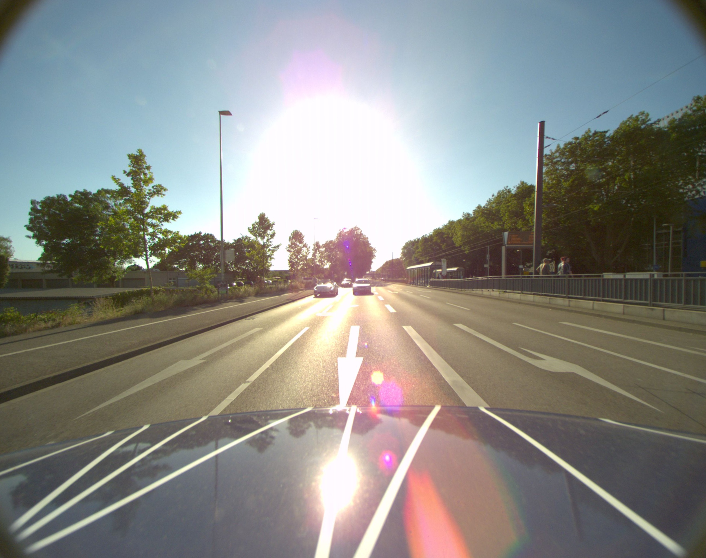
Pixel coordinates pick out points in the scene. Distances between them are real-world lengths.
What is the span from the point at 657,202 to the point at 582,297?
25.4 m

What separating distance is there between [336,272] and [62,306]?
176 feet

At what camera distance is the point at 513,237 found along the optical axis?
14.3m

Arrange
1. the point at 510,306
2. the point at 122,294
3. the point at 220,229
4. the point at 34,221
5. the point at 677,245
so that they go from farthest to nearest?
the point at 677,245, the point at 34,221, the point at 122,294, the point at 220,229, the point at 510,306

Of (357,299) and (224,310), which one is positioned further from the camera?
(357,299)

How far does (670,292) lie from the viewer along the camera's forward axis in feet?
21.7

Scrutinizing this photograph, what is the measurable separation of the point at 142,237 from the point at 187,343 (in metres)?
8.18

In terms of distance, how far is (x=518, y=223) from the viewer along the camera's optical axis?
140 ft

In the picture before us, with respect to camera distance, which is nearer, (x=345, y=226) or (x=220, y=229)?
(x=220, y=229)

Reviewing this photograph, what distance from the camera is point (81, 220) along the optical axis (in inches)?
1119

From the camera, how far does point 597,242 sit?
41301 mm

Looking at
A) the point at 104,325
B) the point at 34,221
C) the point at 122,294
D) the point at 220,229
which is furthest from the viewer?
the point at 34,221

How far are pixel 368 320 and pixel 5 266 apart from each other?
194 ft

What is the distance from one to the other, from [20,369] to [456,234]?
65.6 m

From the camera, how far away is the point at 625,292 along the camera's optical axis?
7724mm

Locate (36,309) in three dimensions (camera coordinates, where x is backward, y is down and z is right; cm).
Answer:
(-1928, 212, -2469)

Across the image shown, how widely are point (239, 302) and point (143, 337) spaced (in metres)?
9.36

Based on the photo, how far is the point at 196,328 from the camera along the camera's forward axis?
7954 millimetres

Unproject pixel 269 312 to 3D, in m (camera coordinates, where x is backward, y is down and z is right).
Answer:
(-12.61, 1.55, -4.30)

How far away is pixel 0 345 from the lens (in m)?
5.82

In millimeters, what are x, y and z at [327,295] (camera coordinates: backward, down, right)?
(-22770, 1277, -2466)

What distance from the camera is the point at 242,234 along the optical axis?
78095 millimetres

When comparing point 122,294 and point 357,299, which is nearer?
point 357,299
